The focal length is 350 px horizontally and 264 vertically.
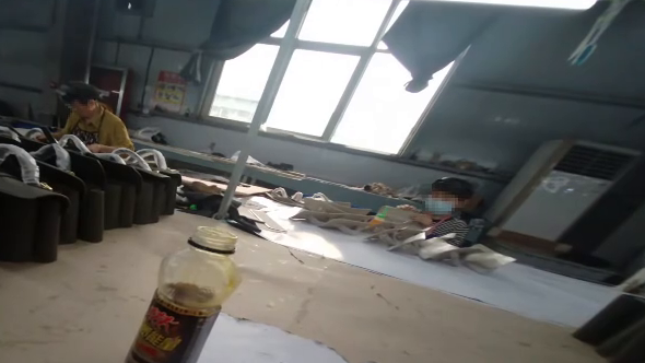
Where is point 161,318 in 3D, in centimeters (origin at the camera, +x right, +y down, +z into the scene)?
(-12.2, 14.2, 24.1)

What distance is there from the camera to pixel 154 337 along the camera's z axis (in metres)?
0.238

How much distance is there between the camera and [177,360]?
0.243 m

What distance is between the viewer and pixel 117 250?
602 millimetres

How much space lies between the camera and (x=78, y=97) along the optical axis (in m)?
2.030

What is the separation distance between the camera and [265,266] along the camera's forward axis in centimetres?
76.4

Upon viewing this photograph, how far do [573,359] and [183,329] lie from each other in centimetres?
81.0

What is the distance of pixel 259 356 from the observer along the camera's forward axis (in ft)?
1.269

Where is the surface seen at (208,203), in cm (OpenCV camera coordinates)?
(-34.8, 7.6, 112.0)

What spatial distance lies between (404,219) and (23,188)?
174.5 centimetres

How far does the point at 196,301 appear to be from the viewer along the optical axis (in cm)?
24.3

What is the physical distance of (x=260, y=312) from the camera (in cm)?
53.8

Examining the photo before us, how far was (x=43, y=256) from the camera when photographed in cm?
45.9

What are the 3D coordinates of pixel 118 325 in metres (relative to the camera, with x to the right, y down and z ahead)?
(-0.240, 0.227, 0.351)
